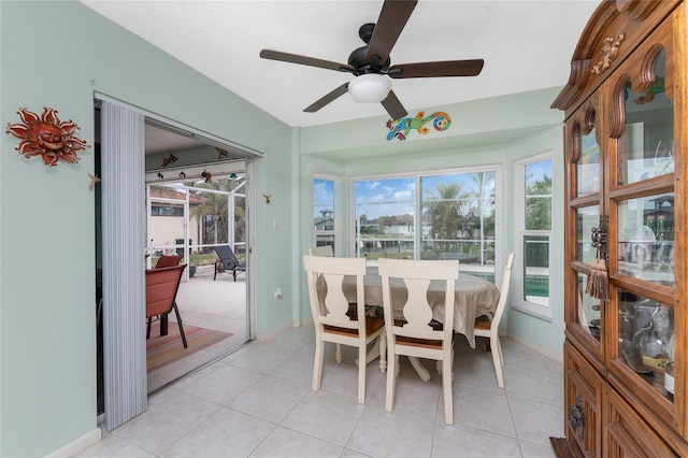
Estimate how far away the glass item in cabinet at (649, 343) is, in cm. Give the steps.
Edges: (619, 291), (673, 394)
Physical size ≈ 39.8 cm
Apparent size = √((673 − 619)² + (394 − 291)²) = 116 px
Focal length ≈ 270 px
Depth = focal length × physical size / apparent size = 270 × 39.8 / 116 = 92.6 cm
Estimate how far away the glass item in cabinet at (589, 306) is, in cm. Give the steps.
Edges: (578, 273), (597, 340)
Physical size ≈ 32.0 cm
Apparent size = √((597 − 578)² + (340 − 273)²) = 70 px
Depth = focal length × physical size / apparent size = 270 × 32.0 / 70 = 123.4 cm
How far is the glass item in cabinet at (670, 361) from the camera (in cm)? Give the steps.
Edges: (673, 333), (673, 395)
Physical size ≈ 18.3 cm
Apparent size = 395 − 333 = 62 px
Depth = focal length × physical size / apparent size = 270 × 18.3 / 62 = 79.7 cm
